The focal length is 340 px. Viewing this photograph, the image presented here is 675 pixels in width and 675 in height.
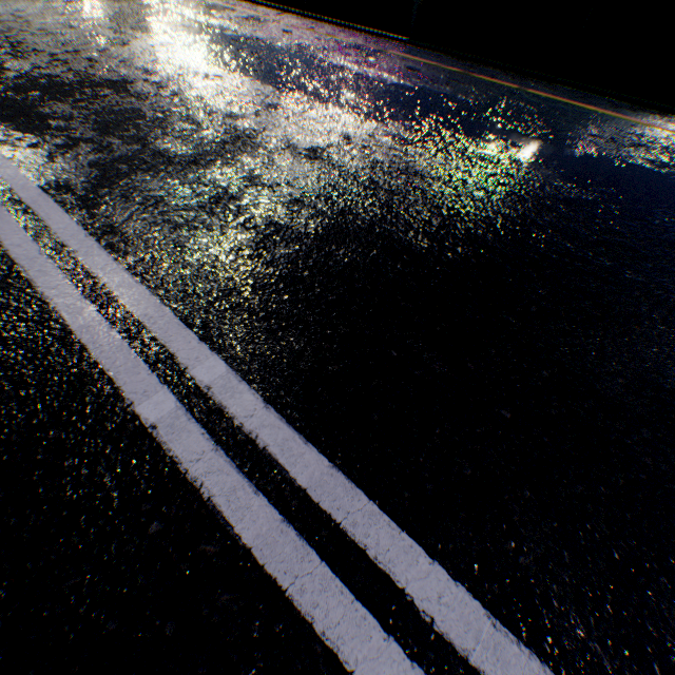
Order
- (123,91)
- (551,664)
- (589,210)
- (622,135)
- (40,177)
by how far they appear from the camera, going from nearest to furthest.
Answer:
(551,664)
(40,177)
(589,210)
(123,91)
(622,135)

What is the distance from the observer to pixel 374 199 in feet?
8.52

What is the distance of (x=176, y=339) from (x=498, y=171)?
10.1 feet

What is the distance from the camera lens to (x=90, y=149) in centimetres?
279

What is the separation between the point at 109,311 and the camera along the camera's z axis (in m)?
1.70

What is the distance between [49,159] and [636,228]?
4586mm

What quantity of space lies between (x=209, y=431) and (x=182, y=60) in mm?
5551

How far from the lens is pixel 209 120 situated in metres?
3.35

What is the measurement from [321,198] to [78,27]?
626 centimetres

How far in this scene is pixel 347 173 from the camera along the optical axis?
2842mm

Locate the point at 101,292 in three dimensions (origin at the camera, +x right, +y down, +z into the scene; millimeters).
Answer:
(-1240, -236, 1775)

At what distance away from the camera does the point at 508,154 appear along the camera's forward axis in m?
3.35

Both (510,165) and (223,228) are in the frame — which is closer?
(223,228)

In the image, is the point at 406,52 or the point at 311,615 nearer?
the point at 311,615

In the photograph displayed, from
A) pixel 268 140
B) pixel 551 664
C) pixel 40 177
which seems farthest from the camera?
pixel 268 140

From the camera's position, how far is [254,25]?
6484 mm

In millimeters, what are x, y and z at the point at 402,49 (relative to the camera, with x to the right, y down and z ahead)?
(1174, -5222, 6109)

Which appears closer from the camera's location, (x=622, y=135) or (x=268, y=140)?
(x=268, y=140)

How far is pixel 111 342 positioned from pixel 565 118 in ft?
17.9

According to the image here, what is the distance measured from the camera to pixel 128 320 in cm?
167

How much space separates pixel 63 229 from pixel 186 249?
2.58ft

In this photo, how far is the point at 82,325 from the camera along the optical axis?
1630 mm

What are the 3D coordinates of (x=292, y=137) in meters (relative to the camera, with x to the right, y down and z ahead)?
(-0.43, -1.92, 3.24)
